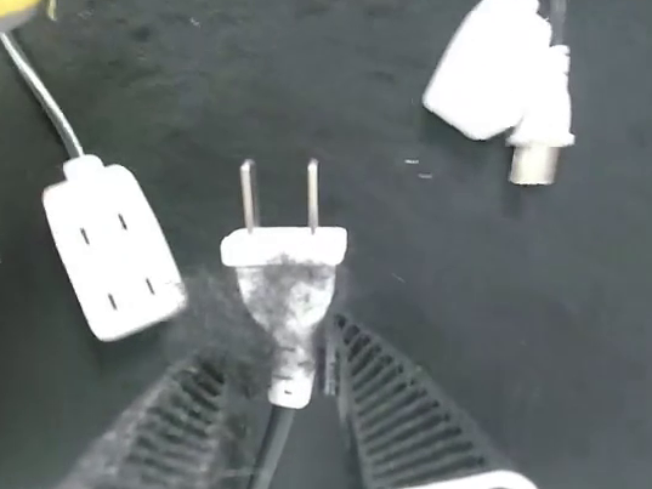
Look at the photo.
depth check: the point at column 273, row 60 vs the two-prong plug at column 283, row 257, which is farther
That would be the point at column 273, row 60.
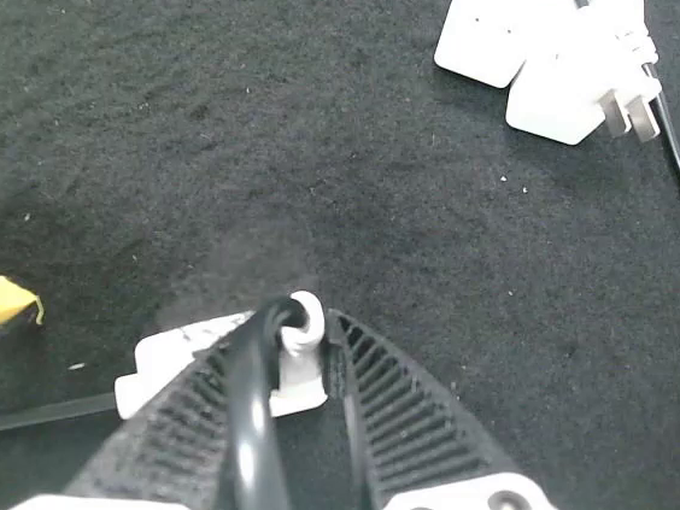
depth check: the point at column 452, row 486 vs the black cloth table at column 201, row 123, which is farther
That would be the black cloth table at column 201, row 123.
